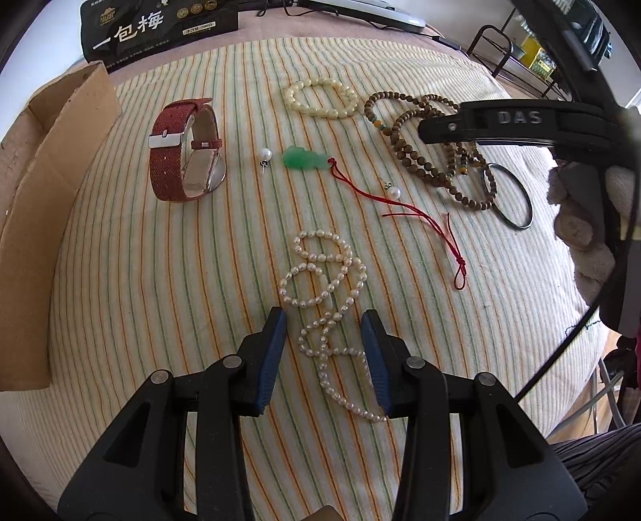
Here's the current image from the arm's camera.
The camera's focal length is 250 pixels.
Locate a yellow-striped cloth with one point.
140,281
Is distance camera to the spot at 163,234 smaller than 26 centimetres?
Yes.
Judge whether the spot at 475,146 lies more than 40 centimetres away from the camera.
No.
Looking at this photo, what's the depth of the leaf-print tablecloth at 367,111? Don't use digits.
No leaf-print tablecloth in view.
